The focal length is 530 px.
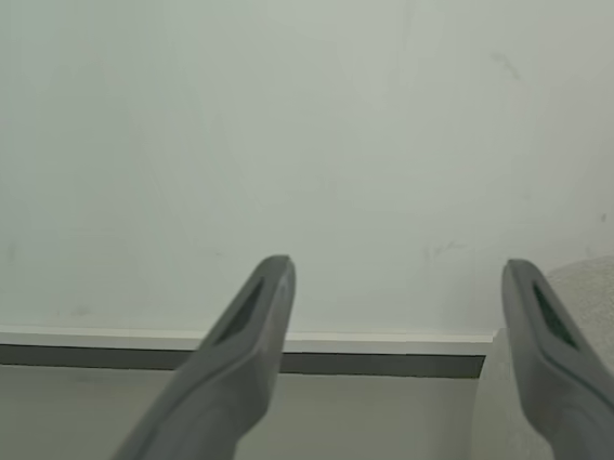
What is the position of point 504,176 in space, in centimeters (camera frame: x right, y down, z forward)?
(22.5, -6.2, 58.3)

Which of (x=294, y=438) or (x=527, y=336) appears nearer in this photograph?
(x=527, y=336)

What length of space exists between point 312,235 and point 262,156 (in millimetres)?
114

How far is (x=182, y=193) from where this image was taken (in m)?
0.677

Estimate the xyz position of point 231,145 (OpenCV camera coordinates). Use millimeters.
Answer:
(-85, -97, 635)

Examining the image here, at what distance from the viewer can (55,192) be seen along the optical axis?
712 mm

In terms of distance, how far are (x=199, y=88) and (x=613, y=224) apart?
1.653 feet

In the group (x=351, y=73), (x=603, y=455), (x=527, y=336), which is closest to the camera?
(x=603, y=455)

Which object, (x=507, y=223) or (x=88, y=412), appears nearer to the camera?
(x=507, y=223)

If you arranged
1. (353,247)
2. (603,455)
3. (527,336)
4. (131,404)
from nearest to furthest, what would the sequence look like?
(603,455) → (527,336) → (353,247) → (131,404)

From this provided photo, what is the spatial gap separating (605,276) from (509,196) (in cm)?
26.1

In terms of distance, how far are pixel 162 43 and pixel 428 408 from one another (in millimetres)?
543

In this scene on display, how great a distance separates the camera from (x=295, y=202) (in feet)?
2.144

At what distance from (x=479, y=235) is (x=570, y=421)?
1.900ft

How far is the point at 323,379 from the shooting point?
2.495 feet

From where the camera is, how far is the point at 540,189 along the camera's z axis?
0.581 meters

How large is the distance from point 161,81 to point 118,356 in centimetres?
41.8

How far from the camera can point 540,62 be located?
1.704 feet

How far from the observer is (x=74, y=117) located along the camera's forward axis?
2.161 ft

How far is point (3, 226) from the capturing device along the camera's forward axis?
2.463ft

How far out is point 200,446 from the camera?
0.076 metres

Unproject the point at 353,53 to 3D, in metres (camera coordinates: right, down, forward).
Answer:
(0.049, -0.186, 0.558)

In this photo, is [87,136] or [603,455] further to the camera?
[87,136]
